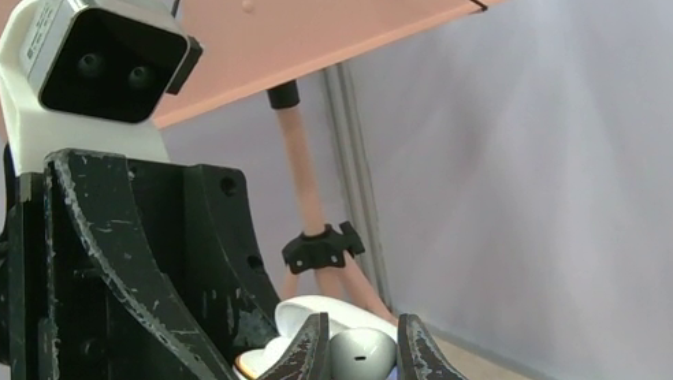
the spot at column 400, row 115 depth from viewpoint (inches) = 30.5
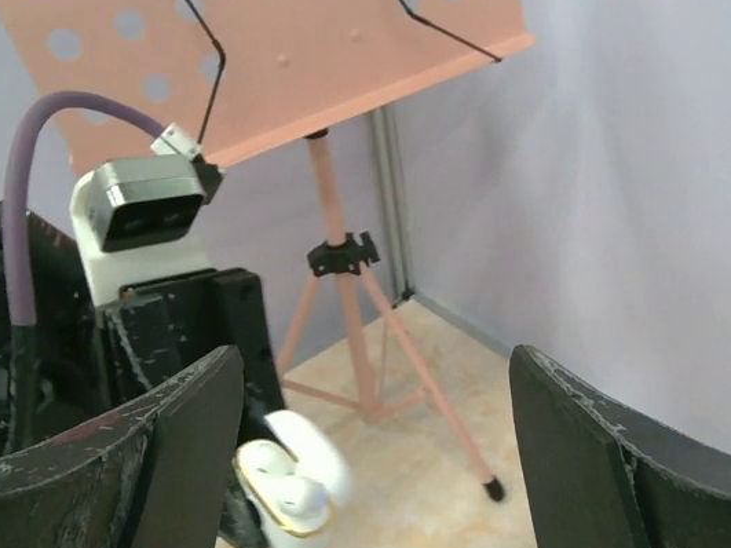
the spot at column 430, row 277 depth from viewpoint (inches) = 38.7
